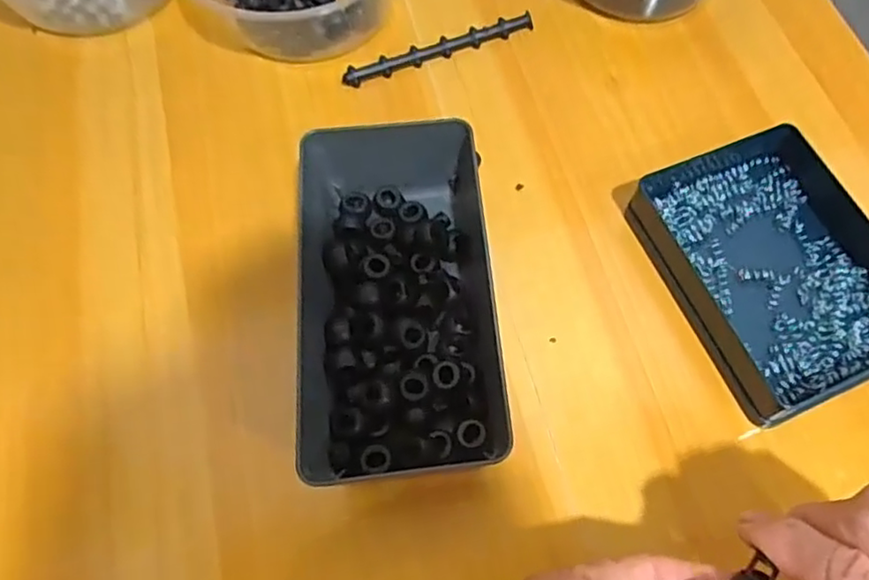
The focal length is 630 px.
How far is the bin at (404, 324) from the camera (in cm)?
32.3
